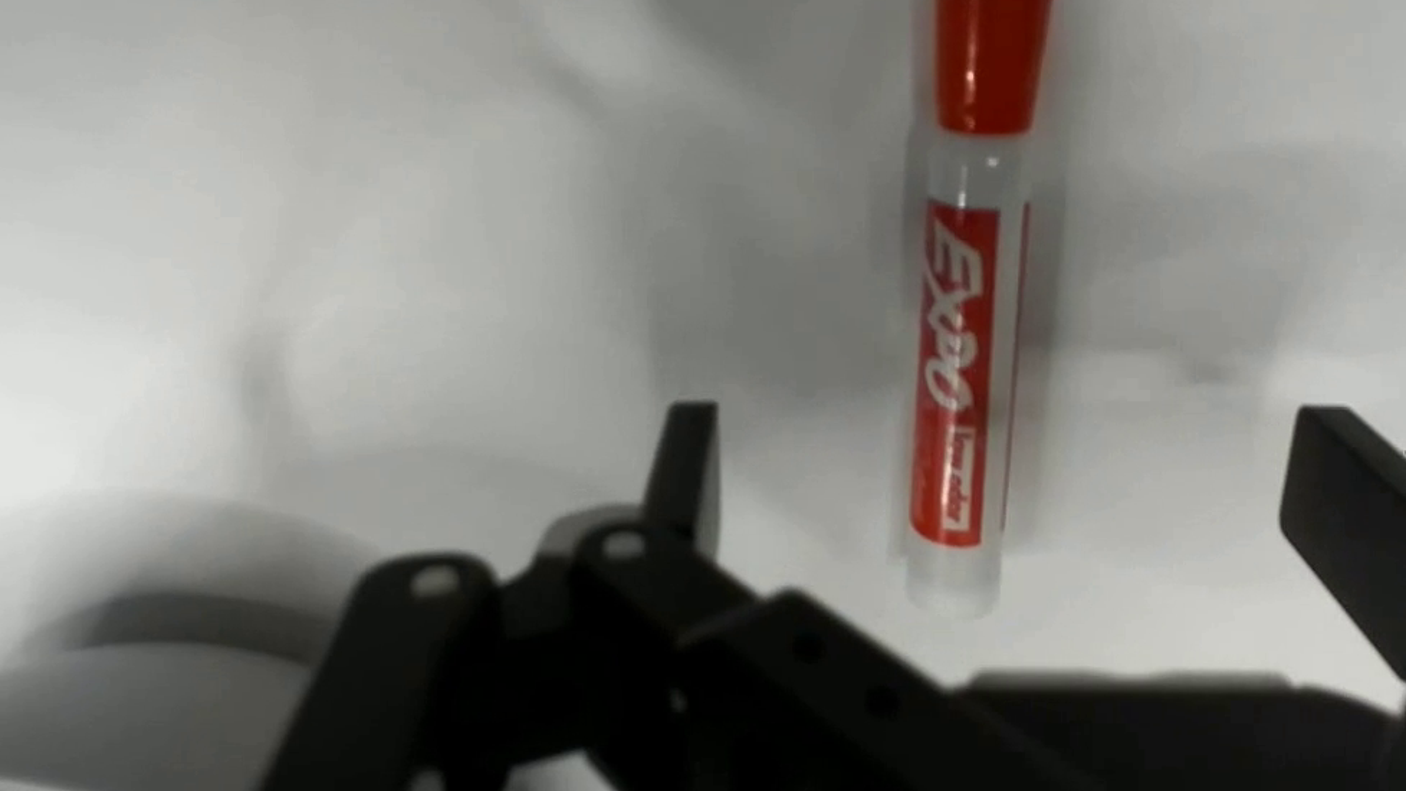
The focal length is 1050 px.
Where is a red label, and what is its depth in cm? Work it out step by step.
Pixel: (962, 229)
Endpoints: (917, 372), (989, 376)
Apparent size = √((989 − 917)² + (376 − 372)²) = 72 px
Physical size ≈ 1.3 cm
Distance = focal length × physical size / apparent size = 1050 × 1.3 / 72 = 19.0 cm
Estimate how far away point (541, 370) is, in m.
0.208
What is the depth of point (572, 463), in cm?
21.7
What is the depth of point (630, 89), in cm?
18.4
